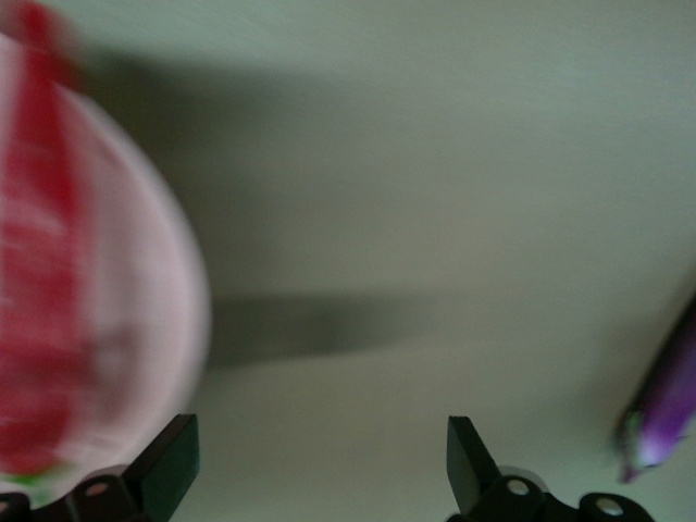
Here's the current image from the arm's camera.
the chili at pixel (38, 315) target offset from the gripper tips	9.3 centimetres to the left, then 4.8 centimetres up, then 2.3 centimetres back.
